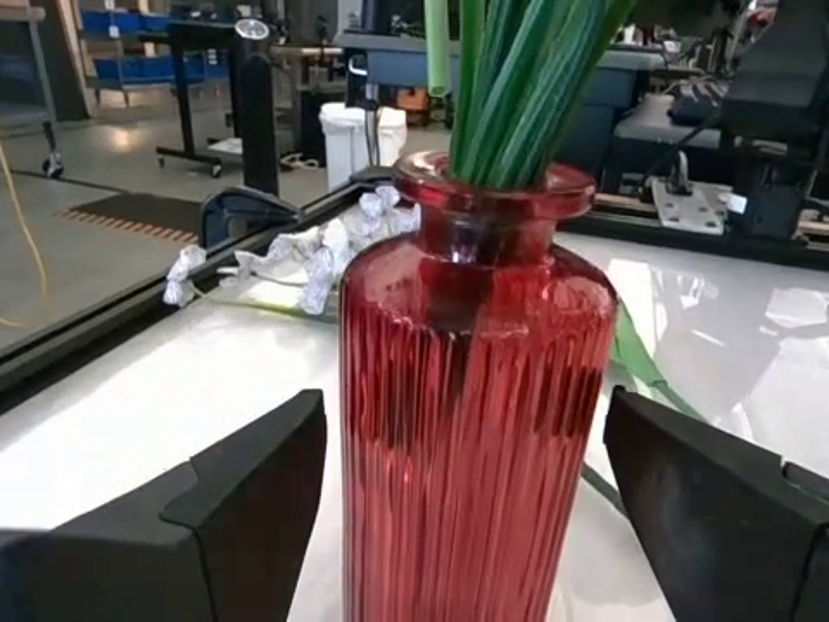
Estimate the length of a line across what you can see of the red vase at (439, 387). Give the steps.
Real size ≈ 4.5 cm
Endpoints: (342, 387), (598, 387)
Size in the image = 598 - 342 = 256 px
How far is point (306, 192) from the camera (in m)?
3.435
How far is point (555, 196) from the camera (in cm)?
8.5
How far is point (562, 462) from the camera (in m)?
0.099
